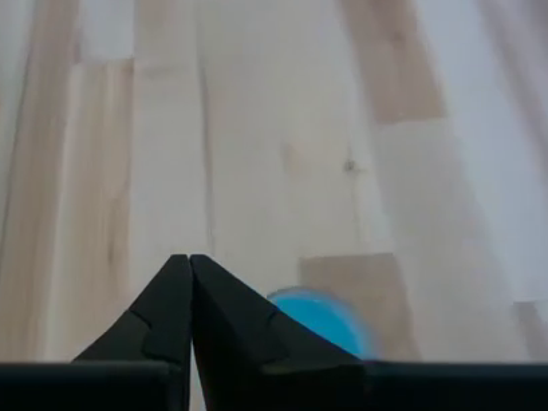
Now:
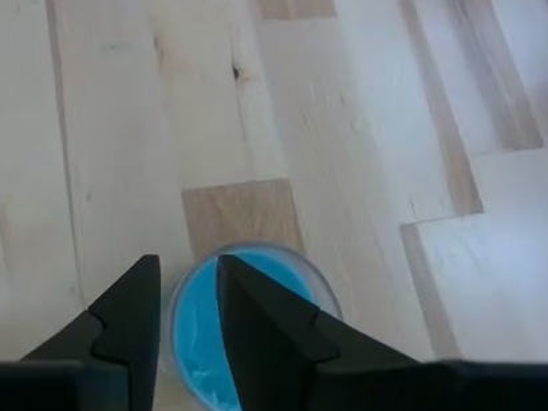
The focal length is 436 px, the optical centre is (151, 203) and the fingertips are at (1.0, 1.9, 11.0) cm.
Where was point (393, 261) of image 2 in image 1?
[505, 335]
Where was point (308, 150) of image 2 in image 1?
[416, 231]
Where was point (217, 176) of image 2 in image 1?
[329, 248]
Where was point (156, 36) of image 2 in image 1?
[283, 141]
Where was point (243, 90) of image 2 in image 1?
[356, 181]
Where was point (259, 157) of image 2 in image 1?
[367, 235]
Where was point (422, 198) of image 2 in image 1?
[543, 279]
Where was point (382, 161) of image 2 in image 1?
[495, 242]
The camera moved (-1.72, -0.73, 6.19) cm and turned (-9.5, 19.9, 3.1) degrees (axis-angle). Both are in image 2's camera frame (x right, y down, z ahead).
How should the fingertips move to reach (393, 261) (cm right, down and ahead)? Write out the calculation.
Same point in image 1: (505, 335)
Lens distortion: small
Without the rotation = (505, 335) rotated by (9.5, -19.9, -3.1) degrees = (300, 231)
Disparity in x = 300 − 393 = -93 px
Pixels from centre = 300 − 151 = 149 px
Depth = (focal length × move right − pixels from centre × move ahead) / disparity = (436 × (-1.72) − 149 × 6.19) / (-93) = (-749.92 − 922.31) / (-93) = -1672.23 / (-93) = 18.0 cm
Right of the camera = (x − centre x) × depth / focal length = (393 − 151) × 18.0 / 436 = 10.0 cm
Down from the camera = (y − centre y) × depth / focal length = (261 − 203) × 18.0 / 436 = 2.4 cm
From the fingertips = (right, down, depth) − fingertips = (10.0, 2.4, 18.0) − (1.0, 1.9, 11.0) = (9.0, 0.5, 7.0) cm
Between the fingers? no
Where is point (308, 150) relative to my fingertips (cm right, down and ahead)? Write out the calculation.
Same point in image 1: (416, 231)
Lens distortion: small
Without the rotation = (416, 231) rotated by (9.5, -19.9, -3.1) degrees = (239, 150)
Disparity in x = 239 − 308 = -69 px
Pixels from centre = 239 − 151 = 88 px
Depth = (focal length × move right − pixels from centre × move ahead) / disparity = (436 × (-1.72) − 88 × 6.19) / (-69) = (-749.92 − 544.72) / (-69) = -1294.64 / (-69) = 18.8 cm
Right of the camera = (x − centre x) × depth / focal length = (308 − 151) × 18.8 / 436 = 6.8 cm
Down from the camera = (y − centre y) × depth / focal length = (150 − 203) × 18.8 / 436 = -2.3 cm
From the fingertips = (right, down, depth) − fingertips = (6.8, -2.3, 18.8) − (1.0, 1.9, 11.0) = (5.8, -4.2, 7.8) cm
Between the fingers? no
